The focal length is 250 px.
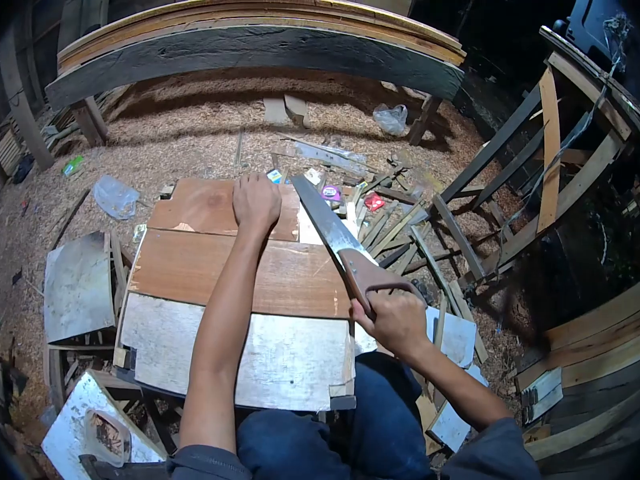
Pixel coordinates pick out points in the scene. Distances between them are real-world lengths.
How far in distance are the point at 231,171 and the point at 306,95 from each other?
60.3cm

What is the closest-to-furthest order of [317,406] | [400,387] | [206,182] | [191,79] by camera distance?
[317,406], [400,387], [206,182], [191,79]

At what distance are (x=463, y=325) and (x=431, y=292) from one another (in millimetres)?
182

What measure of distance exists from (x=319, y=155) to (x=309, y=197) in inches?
27.13

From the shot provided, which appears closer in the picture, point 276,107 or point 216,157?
point 216,157

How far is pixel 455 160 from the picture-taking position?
129.9 centimetres

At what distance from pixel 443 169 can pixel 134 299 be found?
1430mm

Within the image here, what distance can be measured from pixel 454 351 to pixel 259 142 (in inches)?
46.38

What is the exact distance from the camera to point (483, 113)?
2079 mm

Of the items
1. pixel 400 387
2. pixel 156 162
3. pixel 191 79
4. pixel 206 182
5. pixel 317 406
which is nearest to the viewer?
pixel 317 406

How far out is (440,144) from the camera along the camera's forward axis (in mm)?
1335

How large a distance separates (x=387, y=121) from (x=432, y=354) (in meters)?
1.22

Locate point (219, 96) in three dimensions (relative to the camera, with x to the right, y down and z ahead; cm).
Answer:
(-52.7, -75.2, 105.9)

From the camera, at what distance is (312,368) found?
327 millimetres

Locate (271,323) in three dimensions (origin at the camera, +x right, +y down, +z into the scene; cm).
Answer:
(-7.4, 12.6, 35.4)

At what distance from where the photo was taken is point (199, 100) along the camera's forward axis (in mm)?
1033

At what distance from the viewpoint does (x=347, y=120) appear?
1187mm

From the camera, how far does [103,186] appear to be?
760 mm

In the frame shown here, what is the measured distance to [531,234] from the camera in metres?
0.54

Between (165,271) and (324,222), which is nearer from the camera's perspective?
(165,271)

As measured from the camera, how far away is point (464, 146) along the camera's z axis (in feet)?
4.71

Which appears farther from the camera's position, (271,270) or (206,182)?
(206,182)

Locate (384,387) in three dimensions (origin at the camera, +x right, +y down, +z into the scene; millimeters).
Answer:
(103, 238, 337)
